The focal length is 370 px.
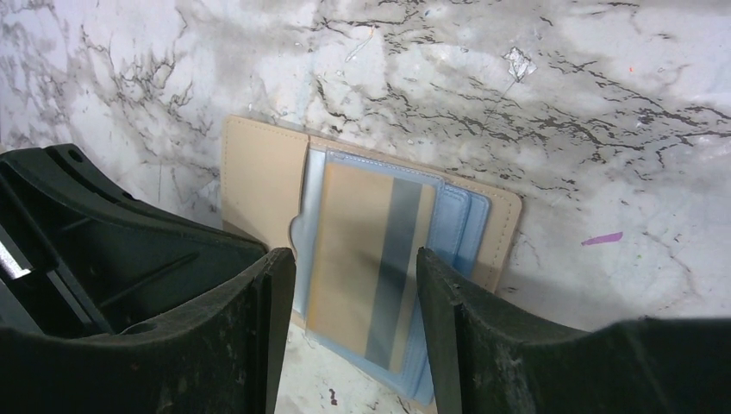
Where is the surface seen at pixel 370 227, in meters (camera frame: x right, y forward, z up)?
(0.001, 0.168, -0.008)

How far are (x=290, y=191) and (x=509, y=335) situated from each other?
146mm

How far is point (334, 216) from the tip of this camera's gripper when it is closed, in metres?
0.034

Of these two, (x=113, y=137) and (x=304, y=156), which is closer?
(x=304, y=156)

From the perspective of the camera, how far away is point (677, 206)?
110 mm

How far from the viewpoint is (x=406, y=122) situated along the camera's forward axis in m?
0.157

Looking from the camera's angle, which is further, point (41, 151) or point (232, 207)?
point (232, 207)

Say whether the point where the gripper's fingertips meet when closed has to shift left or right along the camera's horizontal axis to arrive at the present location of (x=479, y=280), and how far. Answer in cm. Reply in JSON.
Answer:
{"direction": "right", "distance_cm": 4.9}

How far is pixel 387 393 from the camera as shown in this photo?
180 mm

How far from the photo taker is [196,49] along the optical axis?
0.231m

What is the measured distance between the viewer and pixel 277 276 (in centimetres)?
11.9

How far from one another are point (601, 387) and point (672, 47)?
0.114 metres

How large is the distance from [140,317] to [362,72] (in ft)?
0.542

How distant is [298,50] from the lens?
0.606 feet

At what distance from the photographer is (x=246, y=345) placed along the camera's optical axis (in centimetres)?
9.1

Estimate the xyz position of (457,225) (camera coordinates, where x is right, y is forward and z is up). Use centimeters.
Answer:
(3.6, 14.9, -0.6)

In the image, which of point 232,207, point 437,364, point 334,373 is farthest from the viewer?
point 232,207

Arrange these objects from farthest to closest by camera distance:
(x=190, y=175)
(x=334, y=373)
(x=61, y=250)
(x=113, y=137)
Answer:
1. (x=113, y=137)
2. (x=190, y=175)
3. (x=334, y=373)
4. (x=61, y=250)

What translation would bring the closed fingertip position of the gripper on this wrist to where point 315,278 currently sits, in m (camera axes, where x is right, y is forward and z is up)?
(-0.021, 0.041, -0.016)

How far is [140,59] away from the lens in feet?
0.886

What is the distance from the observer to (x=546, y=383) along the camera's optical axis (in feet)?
0.156

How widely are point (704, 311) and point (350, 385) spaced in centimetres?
15.1

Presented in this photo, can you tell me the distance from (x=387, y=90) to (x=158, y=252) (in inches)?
5.44

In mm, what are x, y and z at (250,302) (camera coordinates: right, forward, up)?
(-30, 95, -24)

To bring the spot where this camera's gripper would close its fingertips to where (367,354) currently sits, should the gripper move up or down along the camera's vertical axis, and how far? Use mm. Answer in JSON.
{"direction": "down", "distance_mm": 50}

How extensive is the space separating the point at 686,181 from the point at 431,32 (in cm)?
9.9

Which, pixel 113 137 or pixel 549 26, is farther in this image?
pixel 113 137
